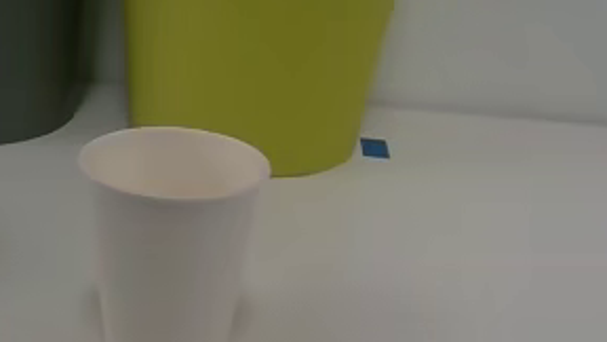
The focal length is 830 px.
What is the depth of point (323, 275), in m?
0.417
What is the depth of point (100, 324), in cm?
36.4
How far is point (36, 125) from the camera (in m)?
0.554
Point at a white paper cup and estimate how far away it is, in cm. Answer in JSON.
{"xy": [173, 243], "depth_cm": 29.0}
